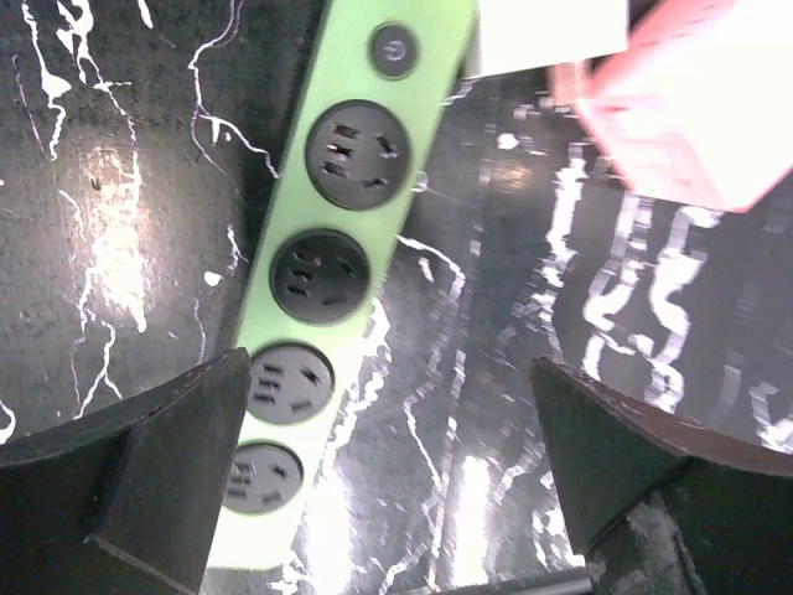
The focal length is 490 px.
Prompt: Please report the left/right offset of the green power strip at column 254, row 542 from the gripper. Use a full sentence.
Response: The TCP must translate sideways to align with the green power strip, by 2.4 in left.

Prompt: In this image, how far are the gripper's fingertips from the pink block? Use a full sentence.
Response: The straight-line distance between the gripper tips and the pink block is 5.0 in.

